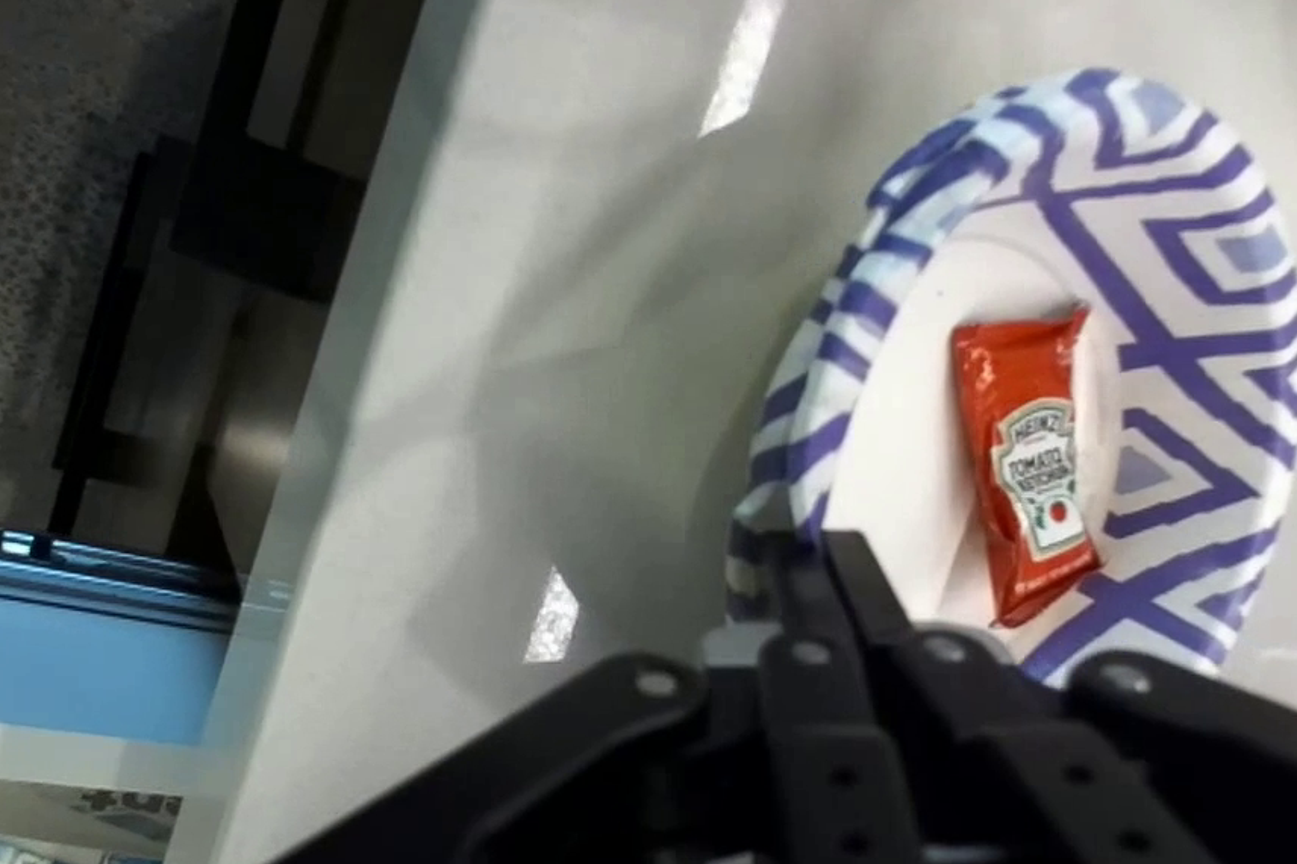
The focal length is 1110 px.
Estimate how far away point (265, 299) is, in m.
0.33
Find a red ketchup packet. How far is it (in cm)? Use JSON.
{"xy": [1012, 356], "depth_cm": 22.6}
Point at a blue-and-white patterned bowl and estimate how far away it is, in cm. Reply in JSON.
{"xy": [1087, 175], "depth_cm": 19.7}
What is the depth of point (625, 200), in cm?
19.7
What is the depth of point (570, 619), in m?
0.21
